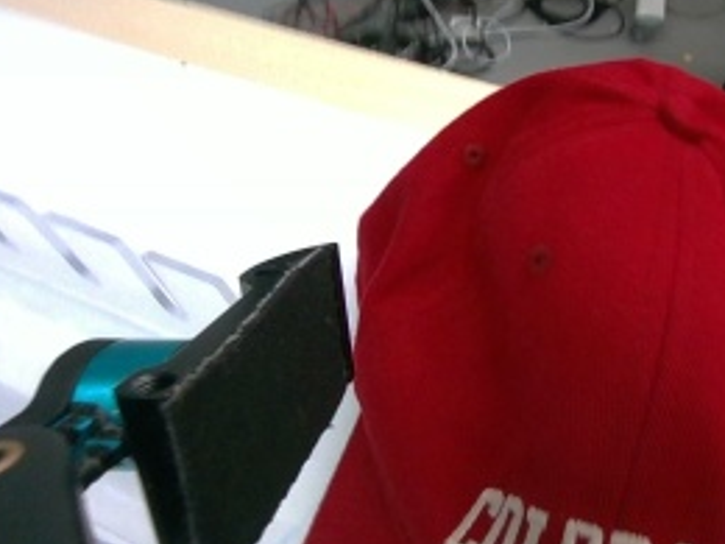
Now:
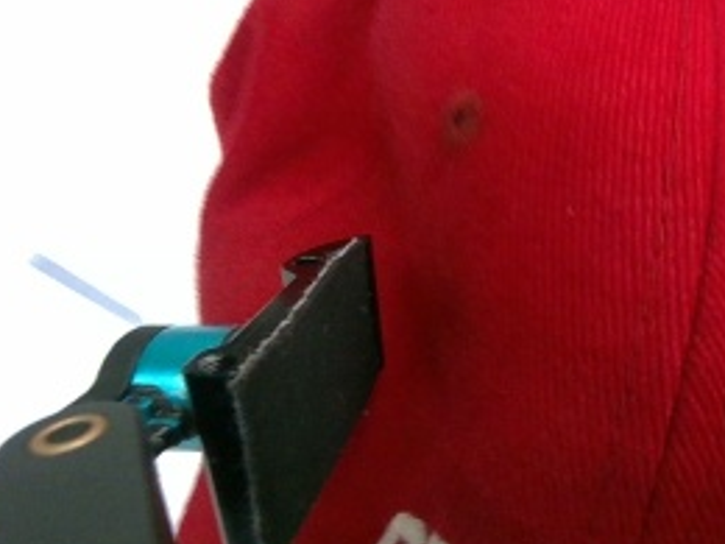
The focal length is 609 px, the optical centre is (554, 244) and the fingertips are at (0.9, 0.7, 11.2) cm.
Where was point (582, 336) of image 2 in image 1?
[599, 375]
